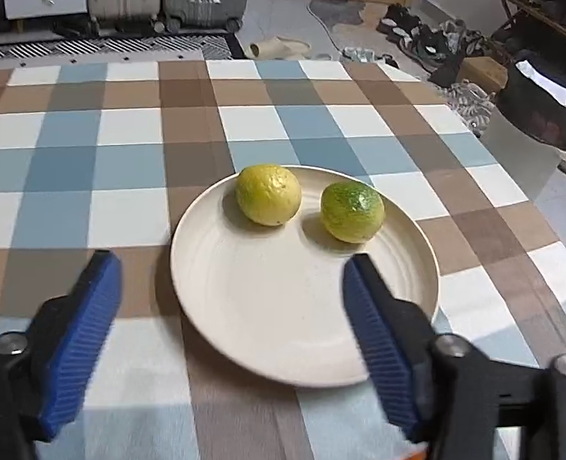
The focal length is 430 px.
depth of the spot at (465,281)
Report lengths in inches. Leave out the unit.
13.8

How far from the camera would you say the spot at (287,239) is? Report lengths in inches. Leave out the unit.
13.7

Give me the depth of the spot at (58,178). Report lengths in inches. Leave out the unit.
13.8

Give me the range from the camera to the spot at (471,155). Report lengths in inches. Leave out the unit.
19.1

